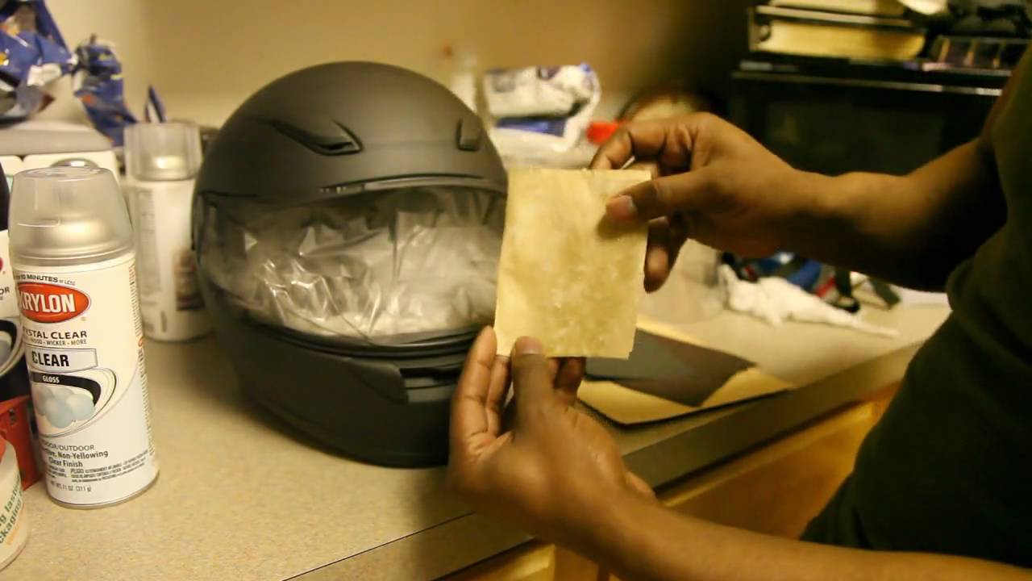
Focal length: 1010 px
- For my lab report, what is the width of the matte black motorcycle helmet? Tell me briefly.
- Roughly 10.5in.
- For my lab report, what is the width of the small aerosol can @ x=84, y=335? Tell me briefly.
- Roughly 2.6in.
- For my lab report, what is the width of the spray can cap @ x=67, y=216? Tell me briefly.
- Roughly 2.6in.
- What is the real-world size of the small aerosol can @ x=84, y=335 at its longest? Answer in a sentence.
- It comes to about 7.7in.
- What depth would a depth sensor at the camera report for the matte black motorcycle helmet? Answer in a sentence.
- That's 27.9in.
